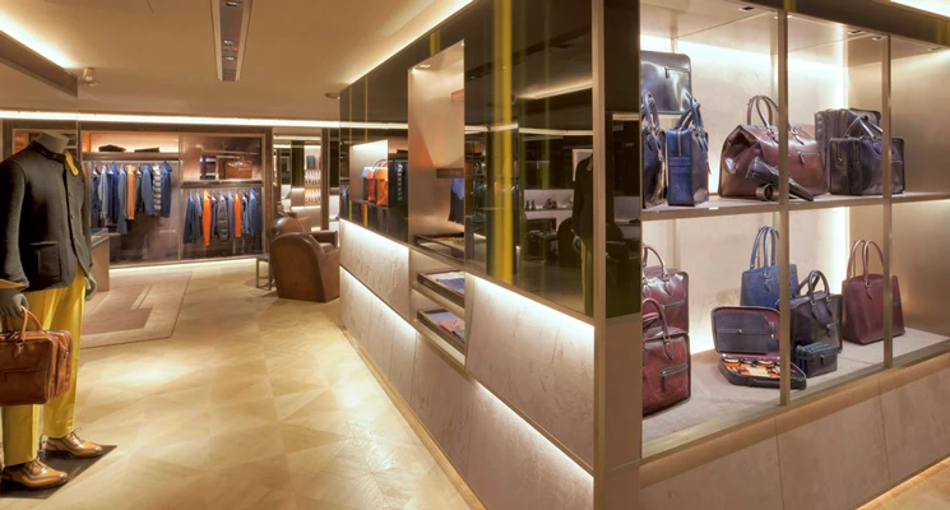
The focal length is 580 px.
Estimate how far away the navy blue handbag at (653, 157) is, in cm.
197.9
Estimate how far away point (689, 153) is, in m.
2.105
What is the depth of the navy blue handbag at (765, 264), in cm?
272.9
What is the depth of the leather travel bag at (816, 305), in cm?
267.0
